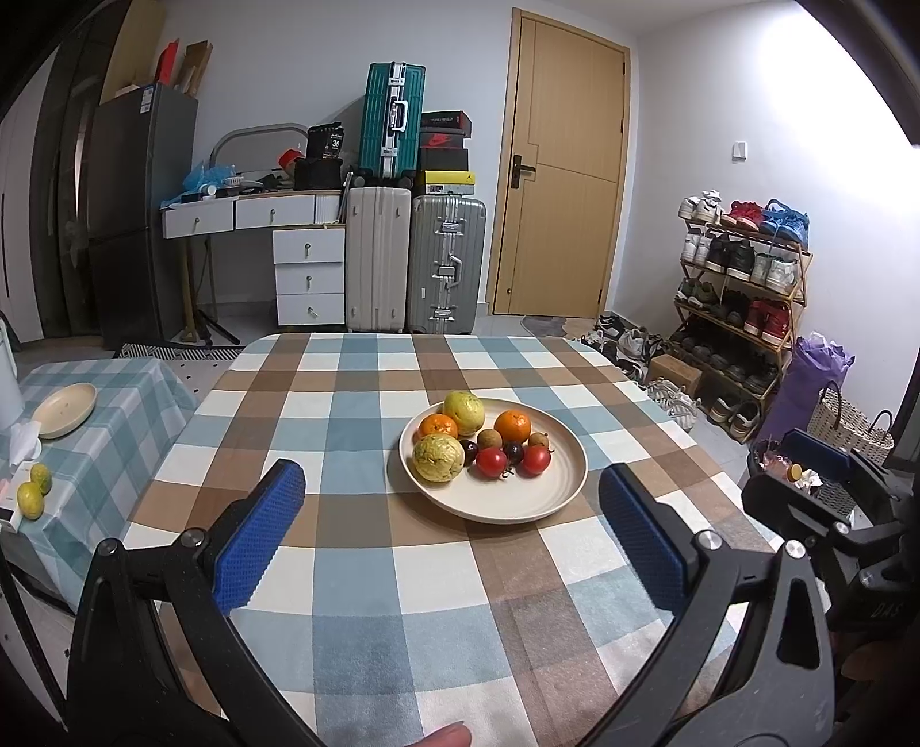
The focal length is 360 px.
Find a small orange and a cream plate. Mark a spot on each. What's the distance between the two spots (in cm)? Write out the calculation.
Small orange: at (512, 424), depth ≈ 43.8 cm
Cream plate: at (518, 499), depth ≈ 36.5 cm
Difference in the image plane ≈ 7.2 cm
Depth difference = 43.8 - 36.5 = 7.3 cm
Straight-line distance = √(difference in the image plane² + depth difference²) = √(7.2² + 7.3²) = 10.3 cm
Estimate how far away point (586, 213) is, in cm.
256.6
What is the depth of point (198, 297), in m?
2.114
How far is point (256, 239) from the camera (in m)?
2.059
